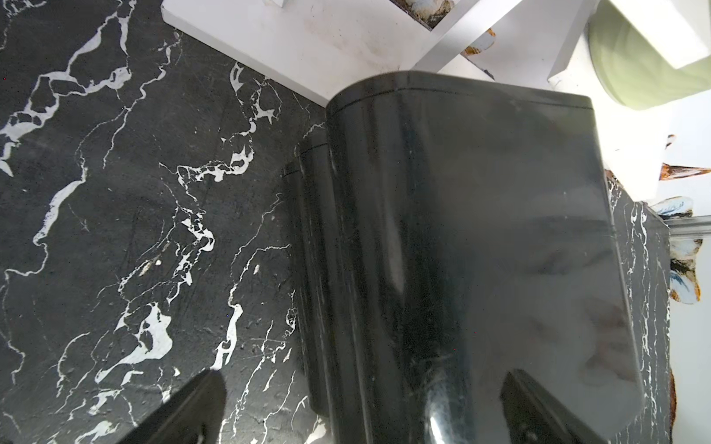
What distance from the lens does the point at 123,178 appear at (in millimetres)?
236

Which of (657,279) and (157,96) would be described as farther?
(657,279)

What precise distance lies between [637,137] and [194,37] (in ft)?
1.345

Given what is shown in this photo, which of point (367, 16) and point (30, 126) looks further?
point (367, 16)

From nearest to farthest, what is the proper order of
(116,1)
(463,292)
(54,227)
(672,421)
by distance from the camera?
(463,292) < (54,227) < (116,1) < (672,421)

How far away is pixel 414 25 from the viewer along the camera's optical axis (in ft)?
1.173

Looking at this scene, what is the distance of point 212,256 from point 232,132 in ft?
0.347

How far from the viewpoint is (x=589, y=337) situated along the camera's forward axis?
0.159 meters

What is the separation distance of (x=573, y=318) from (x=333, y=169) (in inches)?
5.89

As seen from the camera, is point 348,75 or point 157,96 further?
point 348,75

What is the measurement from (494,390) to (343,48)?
31.3 cm

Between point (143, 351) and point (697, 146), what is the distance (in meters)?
0.785

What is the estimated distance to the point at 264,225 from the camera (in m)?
0.275

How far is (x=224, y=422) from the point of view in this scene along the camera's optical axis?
24.6 centimetres

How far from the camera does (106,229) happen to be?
22.8cm

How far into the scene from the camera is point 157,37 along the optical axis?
0.255 meters

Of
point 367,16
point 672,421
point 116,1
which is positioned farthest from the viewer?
point 672,421

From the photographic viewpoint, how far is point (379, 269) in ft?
0.448

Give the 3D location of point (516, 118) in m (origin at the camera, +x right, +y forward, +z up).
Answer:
(0.086, 0.153, 0.051)

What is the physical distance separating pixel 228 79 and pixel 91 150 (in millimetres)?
120

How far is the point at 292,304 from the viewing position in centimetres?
27.8

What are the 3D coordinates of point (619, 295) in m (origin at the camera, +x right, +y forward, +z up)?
(0.163, 0.176, -0.042)

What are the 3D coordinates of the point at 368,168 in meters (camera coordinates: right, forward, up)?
(0.006, 0.138, 0.024)
